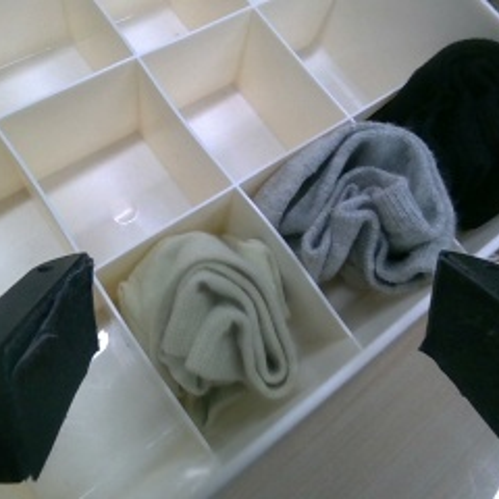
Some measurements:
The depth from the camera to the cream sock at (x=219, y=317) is twelve centimetres.
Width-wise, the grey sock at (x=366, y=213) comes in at five centimetres.
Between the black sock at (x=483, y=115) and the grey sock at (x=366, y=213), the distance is seven centimetres.
